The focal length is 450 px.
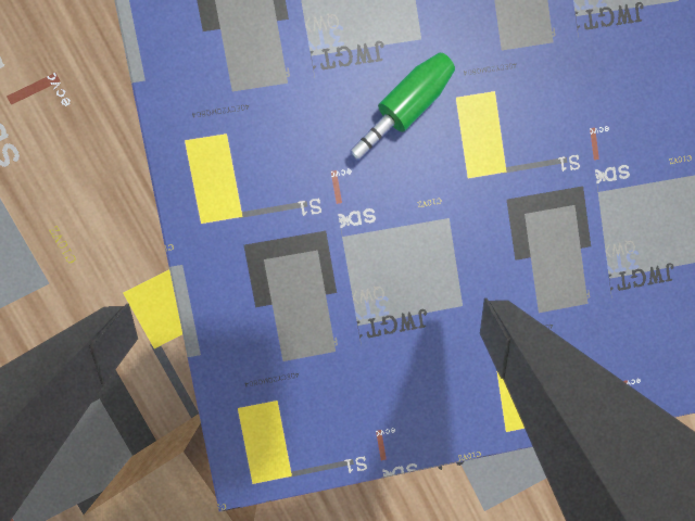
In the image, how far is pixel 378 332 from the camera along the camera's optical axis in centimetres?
12.4

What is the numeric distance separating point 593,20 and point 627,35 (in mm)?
11

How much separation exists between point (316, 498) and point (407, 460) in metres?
0.082

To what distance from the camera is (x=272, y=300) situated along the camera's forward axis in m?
0.121

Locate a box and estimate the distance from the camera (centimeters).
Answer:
[416,226], 12.3 centimeters

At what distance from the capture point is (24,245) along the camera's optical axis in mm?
175

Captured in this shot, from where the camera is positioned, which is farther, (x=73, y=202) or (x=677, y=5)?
(x=73, y=202)

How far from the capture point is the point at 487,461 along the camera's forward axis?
0.194 metres

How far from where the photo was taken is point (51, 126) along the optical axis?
17.2 centimetres

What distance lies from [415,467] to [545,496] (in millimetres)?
107

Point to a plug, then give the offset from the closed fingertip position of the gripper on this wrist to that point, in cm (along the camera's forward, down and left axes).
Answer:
(408, 100), offset (1.2, -5.3, -2.4)

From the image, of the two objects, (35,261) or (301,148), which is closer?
(301,148)

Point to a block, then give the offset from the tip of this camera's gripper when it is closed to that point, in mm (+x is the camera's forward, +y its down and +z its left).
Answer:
(166, 484), offset (47, 60, 50)

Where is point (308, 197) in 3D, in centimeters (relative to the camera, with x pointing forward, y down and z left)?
(12.0, -1.7, 1.0)

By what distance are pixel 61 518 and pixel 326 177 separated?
181mm

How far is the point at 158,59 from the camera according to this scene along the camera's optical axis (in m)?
0.115

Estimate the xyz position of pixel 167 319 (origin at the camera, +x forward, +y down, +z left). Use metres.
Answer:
(0.180, 0.024, 0.073)

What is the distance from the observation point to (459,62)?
121mm

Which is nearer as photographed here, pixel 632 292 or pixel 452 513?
pixel 632 292

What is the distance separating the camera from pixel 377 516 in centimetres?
19.2
